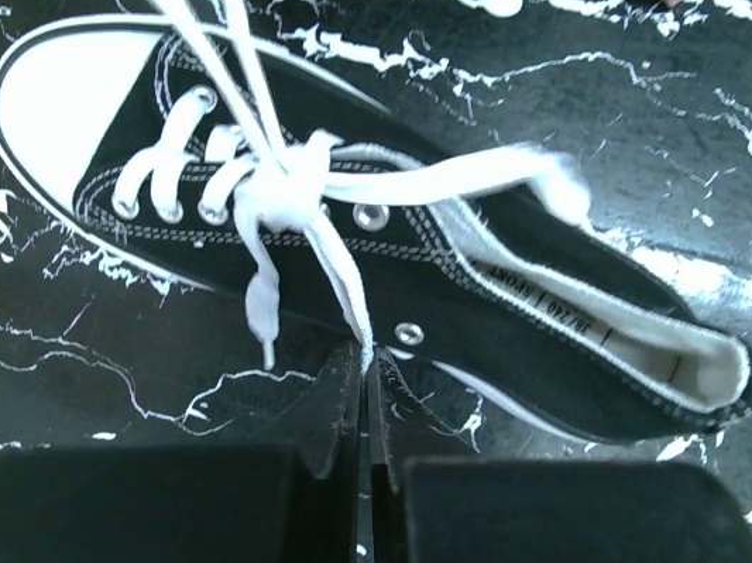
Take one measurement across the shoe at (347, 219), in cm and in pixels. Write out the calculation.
Real size ~ 23.6 cm
Endpoints: (33, 31), (702, 432)
Apparent size = sqrt((702 - 33)**2 + (432 - 31)**2) = 780 px
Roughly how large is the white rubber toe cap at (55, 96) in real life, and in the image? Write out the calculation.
Real size ~ 5.6 cm
Endpoints: (16, 174), (91, 27)
Apparent size = sqrt((91 - 16)**2 + (174 - 27)**2) = 165 px
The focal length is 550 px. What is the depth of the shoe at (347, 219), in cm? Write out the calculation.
Distance = focal length * real size / apparent size = 550 * 23.6 / 780 = 16.6 cm
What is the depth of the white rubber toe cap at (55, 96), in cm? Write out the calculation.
Distance = focal length * real size / apparent size = 550 * 5.6 / 165 = 18.7 cm
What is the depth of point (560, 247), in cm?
15.9
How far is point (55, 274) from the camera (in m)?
0.226
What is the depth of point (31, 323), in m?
0.229
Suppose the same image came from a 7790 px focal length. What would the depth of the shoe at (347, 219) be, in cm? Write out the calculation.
Distance = focal length * real size / apparent size = 7790 * 23.6 / 780 = 235.7 cm
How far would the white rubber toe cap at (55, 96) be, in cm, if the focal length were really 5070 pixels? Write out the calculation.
Distance = focal length * real size / apparent size = 5070 * 5.6 / 165 = 172.1 cm
